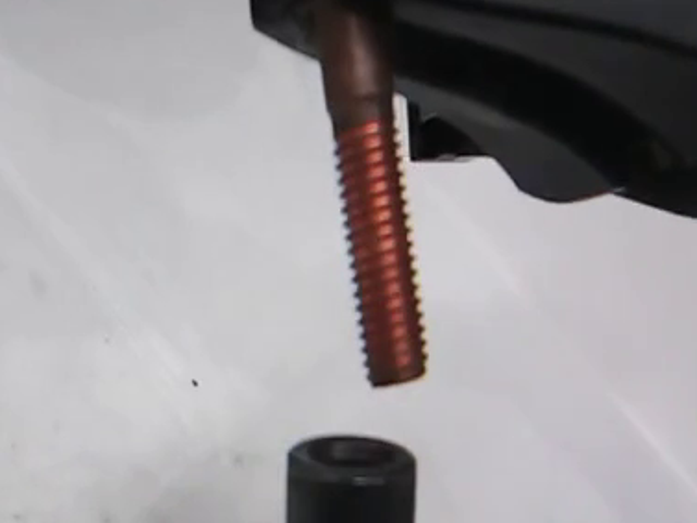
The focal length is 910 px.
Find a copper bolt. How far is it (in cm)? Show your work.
Pixel: (372, 243)
Endpoints: (348, 12), (397, 384)
Size in the image = √((397 - 348)² + (384 - 12)²) = 375 px
True size ≈ 4.1 cm
Distance = focal length × true size / size in the image = 910 × 4.1 / 375 = 9.9 cm
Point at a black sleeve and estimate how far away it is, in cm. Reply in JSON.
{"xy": [346, 522], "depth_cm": 9.8}
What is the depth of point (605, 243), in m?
0.532
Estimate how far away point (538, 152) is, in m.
0.131
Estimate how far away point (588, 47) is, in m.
0.101
